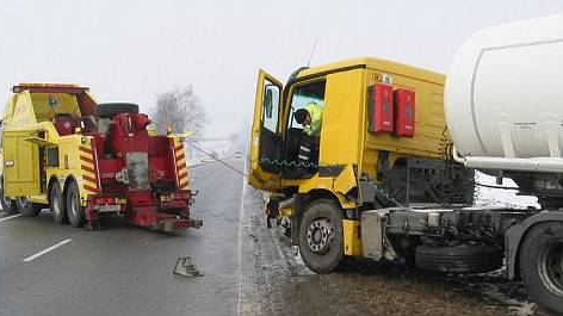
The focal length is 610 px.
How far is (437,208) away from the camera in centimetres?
720

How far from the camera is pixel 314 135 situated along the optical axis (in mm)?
8185

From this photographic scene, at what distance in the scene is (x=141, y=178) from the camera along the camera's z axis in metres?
12.6

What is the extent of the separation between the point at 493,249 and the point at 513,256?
0.60m

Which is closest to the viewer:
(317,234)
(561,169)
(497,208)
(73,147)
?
(561,169)

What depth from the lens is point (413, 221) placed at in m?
6.66

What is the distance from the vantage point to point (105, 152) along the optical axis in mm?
12891

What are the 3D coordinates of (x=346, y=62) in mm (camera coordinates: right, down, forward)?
(804, -1178, 7595)

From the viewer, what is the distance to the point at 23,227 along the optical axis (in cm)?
1351

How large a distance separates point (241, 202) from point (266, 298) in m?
11.8

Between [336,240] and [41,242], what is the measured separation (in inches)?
238

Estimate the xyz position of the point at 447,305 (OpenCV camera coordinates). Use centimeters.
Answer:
(163, 145, 595)

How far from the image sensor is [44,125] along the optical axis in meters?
14.5

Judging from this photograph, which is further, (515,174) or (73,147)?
(73,147)

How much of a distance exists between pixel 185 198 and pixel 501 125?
8.21 meters

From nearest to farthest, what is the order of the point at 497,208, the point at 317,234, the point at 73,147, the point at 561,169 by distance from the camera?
the point at 561,169 < the point at 497,208 < the point at 317,234 < the point at 73,147

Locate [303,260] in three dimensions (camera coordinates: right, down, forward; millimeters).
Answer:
(295, 1365, 8148)

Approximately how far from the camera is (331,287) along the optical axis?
23.0 ft

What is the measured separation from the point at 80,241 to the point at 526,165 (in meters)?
8.15

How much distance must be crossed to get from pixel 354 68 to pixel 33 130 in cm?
1009

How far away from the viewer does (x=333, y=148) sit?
768 cm

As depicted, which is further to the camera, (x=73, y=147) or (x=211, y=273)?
(x=73, y=147)
